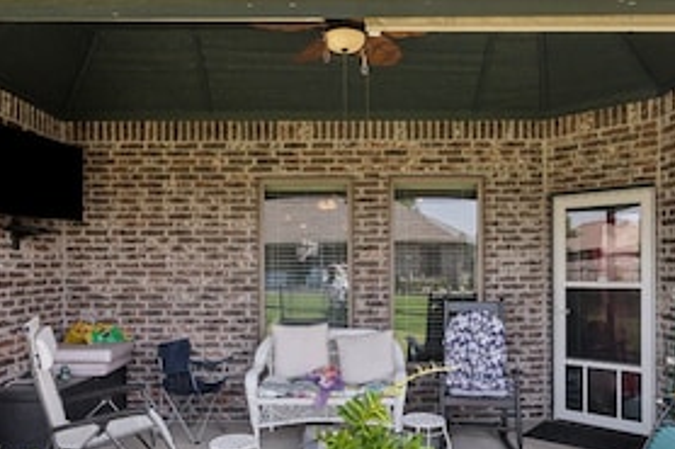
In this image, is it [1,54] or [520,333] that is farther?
[520,333]

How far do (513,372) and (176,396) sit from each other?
305 cm

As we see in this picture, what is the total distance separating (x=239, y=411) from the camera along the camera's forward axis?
593 centimetres

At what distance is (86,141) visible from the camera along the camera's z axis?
20.2 ft

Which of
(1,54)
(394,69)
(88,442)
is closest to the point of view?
(88,442)

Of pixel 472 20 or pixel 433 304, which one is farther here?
pixel 433 304

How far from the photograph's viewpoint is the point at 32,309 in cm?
536

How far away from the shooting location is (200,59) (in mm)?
5784

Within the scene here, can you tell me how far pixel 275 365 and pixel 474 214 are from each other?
93.1 inches

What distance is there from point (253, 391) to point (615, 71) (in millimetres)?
3889

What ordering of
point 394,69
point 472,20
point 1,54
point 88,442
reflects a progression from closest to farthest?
point 472,20, point 88,442, point 1,54, point 394,69

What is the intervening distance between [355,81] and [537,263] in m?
2.37

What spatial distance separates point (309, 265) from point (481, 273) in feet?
5.34

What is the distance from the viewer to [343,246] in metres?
6.16

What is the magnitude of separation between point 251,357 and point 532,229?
2906mm

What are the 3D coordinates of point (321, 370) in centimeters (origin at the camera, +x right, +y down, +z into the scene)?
(-12, 121, 520)

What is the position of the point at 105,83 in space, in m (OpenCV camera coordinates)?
(-2.07, -1.23, 5.93)

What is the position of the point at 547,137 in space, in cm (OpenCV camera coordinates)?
(198, -79, 611)

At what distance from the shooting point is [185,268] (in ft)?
20.0

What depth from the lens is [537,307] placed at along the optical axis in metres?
5.97

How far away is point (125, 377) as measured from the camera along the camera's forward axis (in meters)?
5.75

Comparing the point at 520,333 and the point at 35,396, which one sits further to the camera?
the point at 520,333

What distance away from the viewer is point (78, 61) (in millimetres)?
5719
